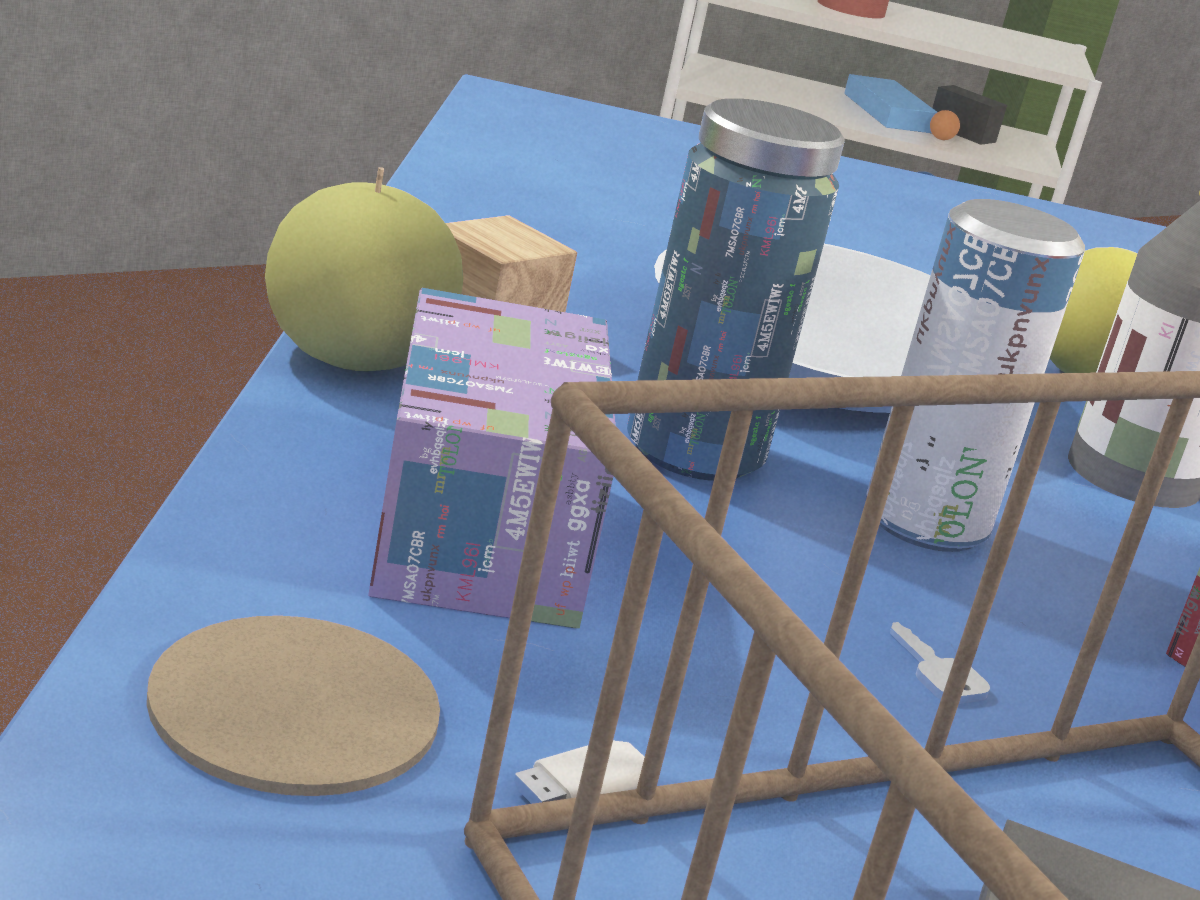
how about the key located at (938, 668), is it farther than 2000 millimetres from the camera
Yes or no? no
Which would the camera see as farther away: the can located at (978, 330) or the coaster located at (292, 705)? the can
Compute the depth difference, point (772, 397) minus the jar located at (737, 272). -227 millimetres
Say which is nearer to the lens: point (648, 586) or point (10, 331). point (648, 586)
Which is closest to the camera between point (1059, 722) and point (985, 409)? point (1059, 722)
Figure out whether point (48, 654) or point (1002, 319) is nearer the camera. point (1002, 319)
